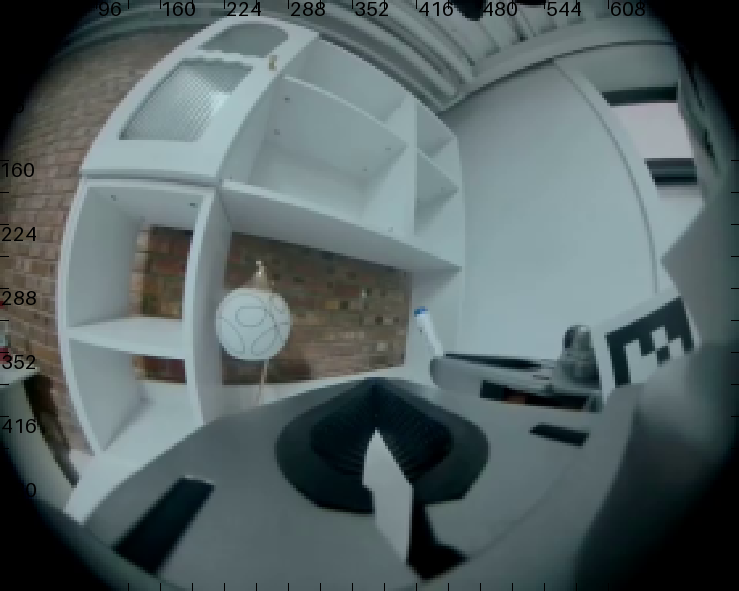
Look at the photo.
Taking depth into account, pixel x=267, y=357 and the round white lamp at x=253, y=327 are 6 centimeters apart.
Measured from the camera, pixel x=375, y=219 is 52 centimeters away.
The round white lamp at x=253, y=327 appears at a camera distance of 23 centimeters.
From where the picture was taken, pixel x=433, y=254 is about 47 centimeters away.
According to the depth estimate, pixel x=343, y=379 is 57 centimeters from the camera.
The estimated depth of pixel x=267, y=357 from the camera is 26 centimeters.
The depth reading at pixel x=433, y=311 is 67 centimeters.
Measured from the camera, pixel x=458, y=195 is 59 centimeters away.
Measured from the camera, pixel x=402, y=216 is 44 centimeters away.
